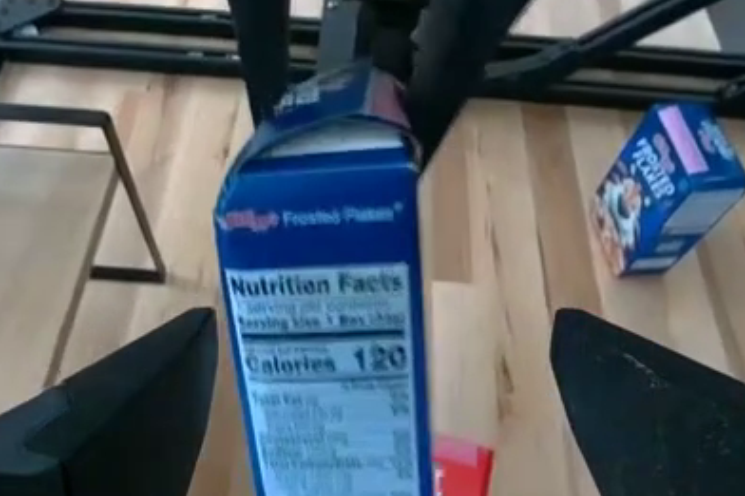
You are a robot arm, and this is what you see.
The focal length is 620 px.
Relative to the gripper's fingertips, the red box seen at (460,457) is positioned 1.9 in to the right, 5.7 in down and 5.5 in forward.
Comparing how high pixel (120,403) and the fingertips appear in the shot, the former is lower.
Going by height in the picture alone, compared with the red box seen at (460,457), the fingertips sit higher.
